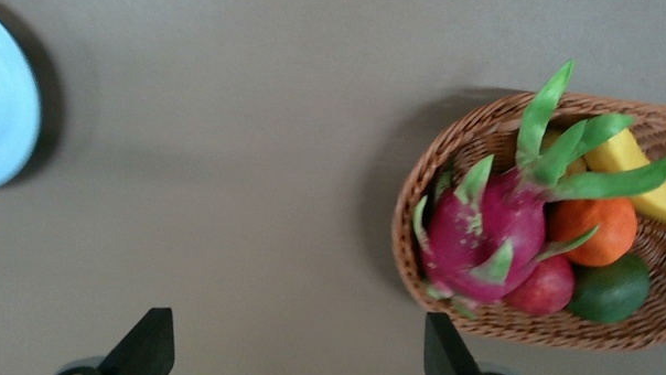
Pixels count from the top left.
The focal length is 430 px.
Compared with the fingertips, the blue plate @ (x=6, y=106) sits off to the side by 29.9 cm left.
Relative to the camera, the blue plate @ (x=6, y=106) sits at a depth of 40.7 cm.
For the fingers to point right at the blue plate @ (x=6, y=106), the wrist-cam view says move up.
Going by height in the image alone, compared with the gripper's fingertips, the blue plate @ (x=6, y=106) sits higher.
